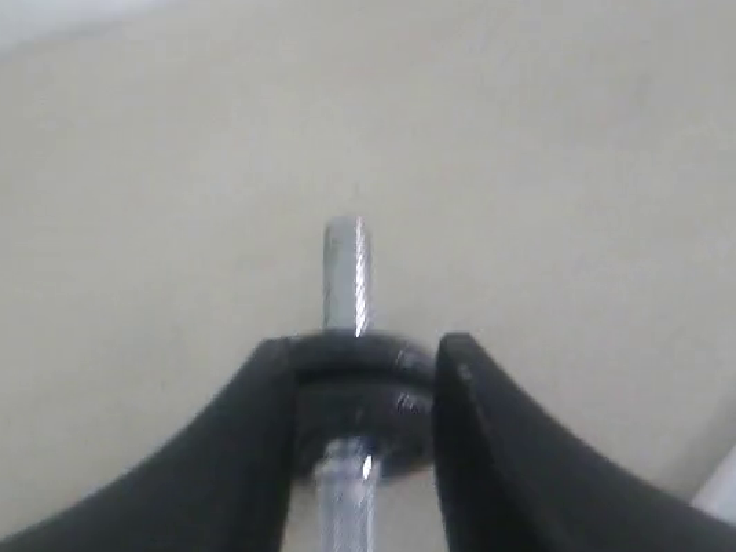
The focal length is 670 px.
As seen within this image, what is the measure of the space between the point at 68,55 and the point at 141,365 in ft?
0.75

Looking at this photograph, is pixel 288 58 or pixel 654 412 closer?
pixel 654 412

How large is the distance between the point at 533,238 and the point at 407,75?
0.14 meters

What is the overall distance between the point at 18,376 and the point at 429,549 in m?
0.24

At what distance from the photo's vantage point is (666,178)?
39.3 cm

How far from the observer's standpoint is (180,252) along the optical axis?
394 mm

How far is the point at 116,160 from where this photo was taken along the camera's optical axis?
42.1 cm

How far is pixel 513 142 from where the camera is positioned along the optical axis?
407mm

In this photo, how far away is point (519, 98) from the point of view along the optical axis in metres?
0.42

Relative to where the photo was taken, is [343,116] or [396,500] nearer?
[396,500]

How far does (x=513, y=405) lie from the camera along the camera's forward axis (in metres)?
0.09

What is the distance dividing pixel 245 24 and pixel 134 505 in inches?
17.08

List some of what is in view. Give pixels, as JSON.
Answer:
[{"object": "paired plates", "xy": [362, 406]}]

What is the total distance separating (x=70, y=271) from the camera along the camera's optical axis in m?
0.39

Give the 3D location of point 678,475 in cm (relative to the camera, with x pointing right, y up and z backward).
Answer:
(15.0, -9.6, -33.5)

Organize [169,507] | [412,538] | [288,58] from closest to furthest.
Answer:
[169,507] < [412,538] < [288,58]

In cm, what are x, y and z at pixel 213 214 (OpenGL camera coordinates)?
(-9.2, 3.7, -40.3)

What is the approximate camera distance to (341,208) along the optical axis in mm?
399
